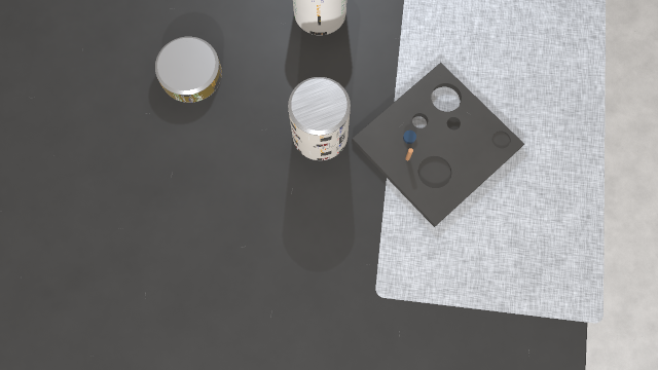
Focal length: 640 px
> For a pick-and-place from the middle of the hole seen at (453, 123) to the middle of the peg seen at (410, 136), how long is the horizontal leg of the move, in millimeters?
about 63 millimeters
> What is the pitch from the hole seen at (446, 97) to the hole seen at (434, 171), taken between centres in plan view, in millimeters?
about 107 millimeters
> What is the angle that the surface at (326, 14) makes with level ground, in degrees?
about 90 deg
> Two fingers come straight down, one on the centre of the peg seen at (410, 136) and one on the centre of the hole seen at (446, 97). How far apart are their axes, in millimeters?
about 78 millimeters
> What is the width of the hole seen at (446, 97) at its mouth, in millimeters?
about 41 millimeters
